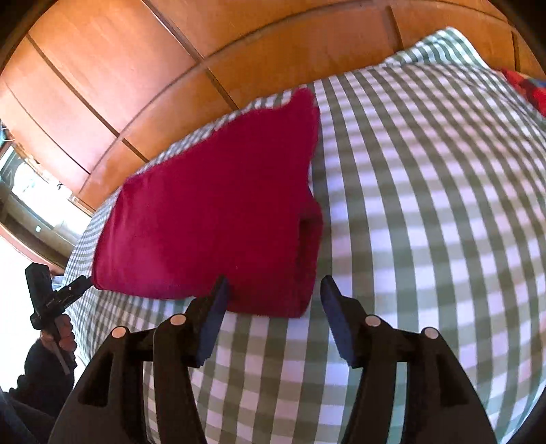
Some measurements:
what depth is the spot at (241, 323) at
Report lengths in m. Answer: That's 0.149 m.
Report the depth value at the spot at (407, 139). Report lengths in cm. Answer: About 16.5 cm from the camera.
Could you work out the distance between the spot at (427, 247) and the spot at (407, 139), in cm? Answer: Around 11.7 cm, point to point.
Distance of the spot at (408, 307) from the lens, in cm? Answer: That's 10.3 cm.
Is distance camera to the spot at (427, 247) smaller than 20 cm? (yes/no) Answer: Yes
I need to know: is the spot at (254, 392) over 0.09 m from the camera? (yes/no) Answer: Yes
